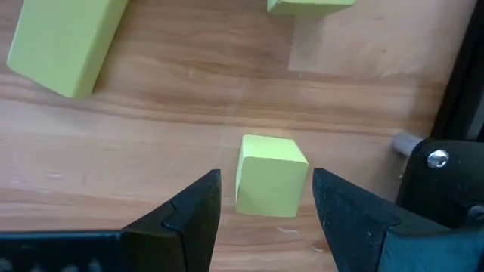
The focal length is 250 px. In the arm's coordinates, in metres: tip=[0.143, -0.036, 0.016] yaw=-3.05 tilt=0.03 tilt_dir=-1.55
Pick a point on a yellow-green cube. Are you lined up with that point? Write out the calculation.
Yellow-green cube: at (271, 175)
Going straight down, the gripper lands at: (269, 177)
Gap right in the image ≈ 0.001 m
Gap up in the image ≈ 0.001 m
Image right, in the arm's axes = (cos(yaw), sin(yaw)) = (cos(-3.05), sin(-3.05)) = (-0.996, -0.091)
Image up, in the arm's axes = (-sin(yaw), cos(yaw)) = (0.091, -0.996)
Move = gap right × image right + gap up × image up = 0.001 × (-0.996, -0.091) + 0.001 × (0.091, -0.996) = (-0.001, -0.001) m
New position = tip + move = (0.143, -0.036) + (-0.001, -0.001) = (0.142, -0.037) m
Length of the move = √((-0.001)² + (-0.001)²) = 0.001 m
Lined up (within 0.02 m)? 0.001 < 0.02, so yes
